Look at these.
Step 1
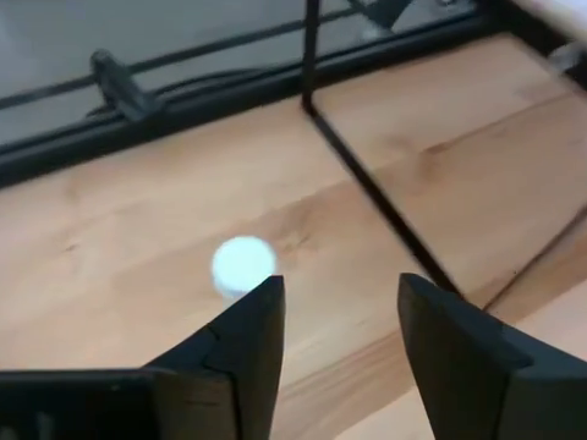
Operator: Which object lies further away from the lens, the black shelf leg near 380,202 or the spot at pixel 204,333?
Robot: The black shelf leg near 380,202.
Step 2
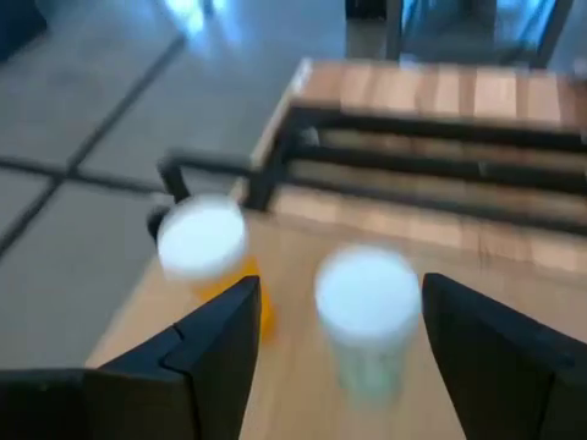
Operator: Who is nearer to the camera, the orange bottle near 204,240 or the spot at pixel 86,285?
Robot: The orange bottle near 204,240.
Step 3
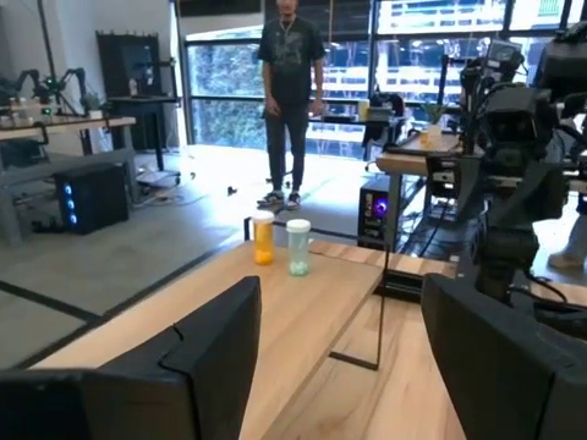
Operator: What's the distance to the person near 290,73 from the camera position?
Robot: Roughly 3042 mm.
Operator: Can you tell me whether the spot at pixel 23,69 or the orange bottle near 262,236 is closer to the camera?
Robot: The orange bottle near 262,236.
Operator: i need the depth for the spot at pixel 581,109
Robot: Roughly 397 mm.
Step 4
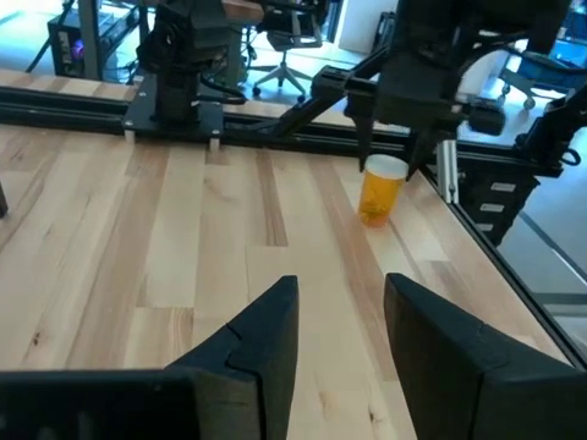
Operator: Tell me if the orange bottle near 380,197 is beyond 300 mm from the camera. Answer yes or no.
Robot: Yes.
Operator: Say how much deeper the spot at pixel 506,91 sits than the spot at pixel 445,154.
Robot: Roughly 3727 mm.
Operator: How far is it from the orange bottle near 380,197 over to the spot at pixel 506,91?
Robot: Roughly 4674 mm.
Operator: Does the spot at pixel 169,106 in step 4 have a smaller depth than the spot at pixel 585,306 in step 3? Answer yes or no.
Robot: Yes.
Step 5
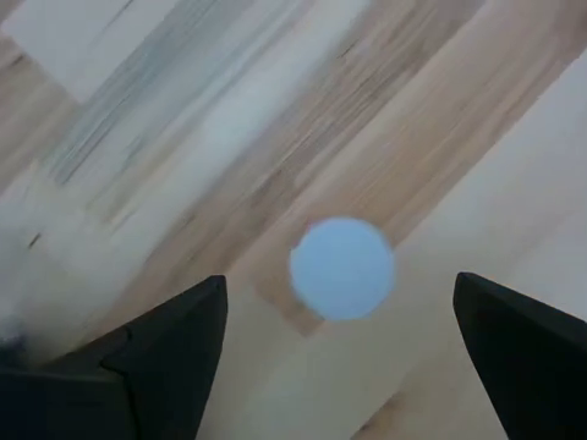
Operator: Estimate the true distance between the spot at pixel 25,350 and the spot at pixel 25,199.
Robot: Roughly 60 mm.
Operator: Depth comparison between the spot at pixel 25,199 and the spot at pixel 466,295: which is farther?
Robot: The spot at pixel 25,199.
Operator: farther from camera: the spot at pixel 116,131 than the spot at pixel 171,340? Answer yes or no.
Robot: Yes.
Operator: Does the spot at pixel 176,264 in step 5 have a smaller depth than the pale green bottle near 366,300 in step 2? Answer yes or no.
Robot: No.
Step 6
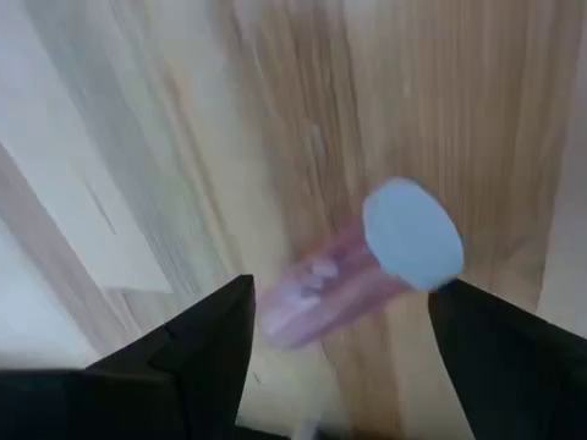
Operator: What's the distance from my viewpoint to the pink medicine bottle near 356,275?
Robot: Roughly 121 mm.
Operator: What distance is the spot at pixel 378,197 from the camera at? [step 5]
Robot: Roughly 159 mm.
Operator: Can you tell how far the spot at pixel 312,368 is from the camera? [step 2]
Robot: Roughly 144 mm.
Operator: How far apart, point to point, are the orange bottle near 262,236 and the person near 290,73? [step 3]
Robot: Roughly 2811 mm.
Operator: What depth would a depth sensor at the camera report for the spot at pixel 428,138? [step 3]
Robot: Roughly 2420 mm.
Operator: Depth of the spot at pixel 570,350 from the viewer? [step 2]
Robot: Roughly 62 mm.
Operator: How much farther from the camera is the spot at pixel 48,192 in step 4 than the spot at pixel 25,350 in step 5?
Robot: 241 mm.
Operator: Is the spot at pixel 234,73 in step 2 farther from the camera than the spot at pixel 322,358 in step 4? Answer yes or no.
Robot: Yes.
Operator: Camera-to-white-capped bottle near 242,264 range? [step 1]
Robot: Roughly 231 mm.
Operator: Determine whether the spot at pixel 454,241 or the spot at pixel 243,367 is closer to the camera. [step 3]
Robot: The spot at pixel 243,367.
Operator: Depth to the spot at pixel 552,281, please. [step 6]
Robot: Roughly 100 mm.
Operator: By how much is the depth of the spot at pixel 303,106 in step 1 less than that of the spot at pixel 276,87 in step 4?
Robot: 2779 mm.
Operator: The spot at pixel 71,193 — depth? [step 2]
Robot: Roughly 1702 mm.
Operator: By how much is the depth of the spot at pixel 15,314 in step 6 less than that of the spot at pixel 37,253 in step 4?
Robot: 114 mm.
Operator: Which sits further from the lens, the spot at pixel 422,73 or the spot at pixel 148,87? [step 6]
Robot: The spot at pixel 148,87.
